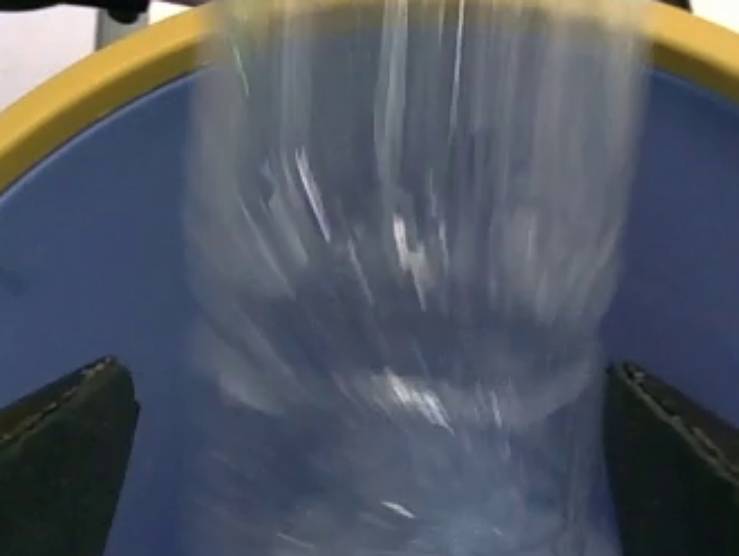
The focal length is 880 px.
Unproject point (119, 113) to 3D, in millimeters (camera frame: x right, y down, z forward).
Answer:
(-54, -36, 193)

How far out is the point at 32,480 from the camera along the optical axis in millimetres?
109

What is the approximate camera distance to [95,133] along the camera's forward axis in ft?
0.632

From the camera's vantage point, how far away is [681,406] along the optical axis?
0.119 m

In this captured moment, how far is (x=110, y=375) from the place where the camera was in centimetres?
13.9

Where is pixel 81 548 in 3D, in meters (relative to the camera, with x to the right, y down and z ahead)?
(-0.041, 0.038, 0.126)

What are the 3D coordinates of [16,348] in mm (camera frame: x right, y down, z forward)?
(-78, 16, 196)

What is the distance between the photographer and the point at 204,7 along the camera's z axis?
0.199 meters

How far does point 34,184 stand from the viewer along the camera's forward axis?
0.191 m

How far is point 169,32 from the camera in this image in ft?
0.641

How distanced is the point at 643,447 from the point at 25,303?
0.137 meters

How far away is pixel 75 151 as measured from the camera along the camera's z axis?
0.192 meters

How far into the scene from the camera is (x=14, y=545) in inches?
4.12
